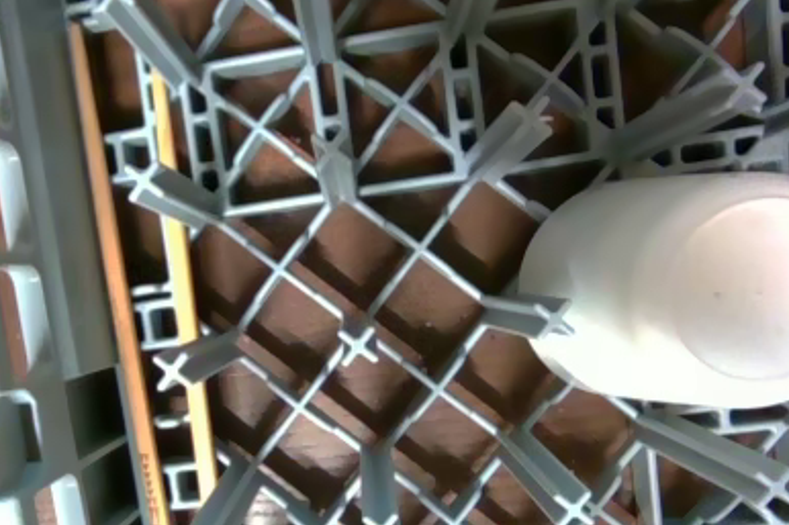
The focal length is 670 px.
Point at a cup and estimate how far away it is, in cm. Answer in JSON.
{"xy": [704, 287], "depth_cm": 15.8}
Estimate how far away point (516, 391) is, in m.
0.269
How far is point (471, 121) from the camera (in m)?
0.246
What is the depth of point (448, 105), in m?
0.246
